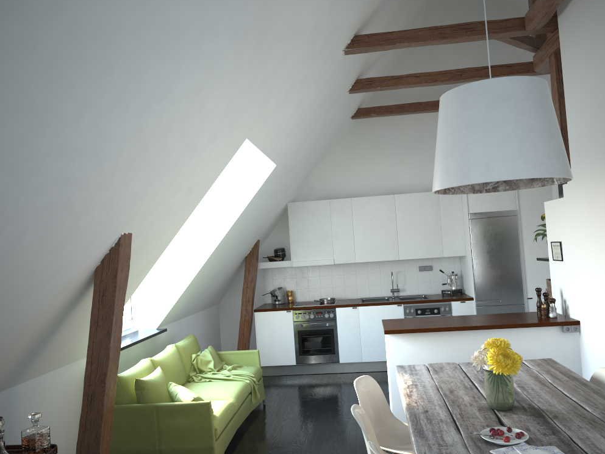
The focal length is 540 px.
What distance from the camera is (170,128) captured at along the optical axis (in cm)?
297

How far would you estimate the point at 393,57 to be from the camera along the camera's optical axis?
24.5 feet

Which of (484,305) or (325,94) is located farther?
(484,305)

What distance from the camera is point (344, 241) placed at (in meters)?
7.55

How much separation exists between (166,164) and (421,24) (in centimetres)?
569

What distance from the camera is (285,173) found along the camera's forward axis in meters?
6.31

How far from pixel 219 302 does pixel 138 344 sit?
291 cm

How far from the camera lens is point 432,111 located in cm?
758

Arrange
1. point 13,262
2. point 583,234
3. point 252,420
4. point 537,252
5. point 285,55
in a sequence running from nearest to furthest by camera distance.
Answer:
1. point 13,262
2. point 285,55
3. point 583,234
4. point 252,420
5. point 537,252

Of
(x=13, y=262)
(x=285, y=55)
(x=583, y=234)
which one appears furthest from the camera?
(x=583, y=234)

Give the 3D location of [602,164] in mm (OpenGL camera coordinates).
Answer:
(2236, 466, -4036)

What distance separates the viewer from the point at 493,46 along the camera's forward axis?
7.86 metres

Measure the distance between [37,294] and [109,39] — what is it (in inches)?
59.9

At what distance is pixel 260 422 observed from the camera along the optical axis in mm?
5394

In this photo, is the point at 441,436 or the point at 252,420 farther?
the point at 252,420

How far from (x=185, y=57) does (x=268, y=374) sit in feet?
18.1

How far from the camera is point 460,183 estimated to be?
2637mm

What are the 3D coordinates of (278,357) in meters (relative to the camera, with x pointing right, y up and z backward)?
(-0.33, -1.77, -7.31)

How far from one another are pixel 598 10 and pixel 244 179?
3442 mm

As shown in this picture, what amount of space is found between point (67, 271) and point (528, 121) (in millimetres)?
2535

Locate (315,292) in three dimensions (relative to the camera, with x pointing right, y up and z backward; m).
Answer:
(0.19, -0.97, -8.03)

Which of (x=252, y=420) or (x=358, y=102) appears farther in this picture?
(x=358, y=102)

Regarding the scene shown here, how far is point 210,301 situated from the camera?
7.45 meters
